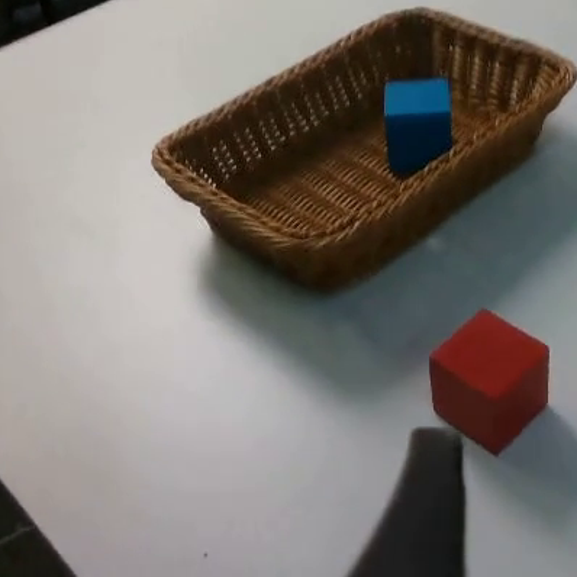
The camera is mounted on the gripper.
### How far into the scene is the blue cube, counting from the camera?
approximately 66.9 cm

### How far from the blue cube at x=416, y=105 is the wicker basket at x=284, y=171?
approximately 12.3 cm

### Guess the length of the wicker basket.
approximately 29.6 cm

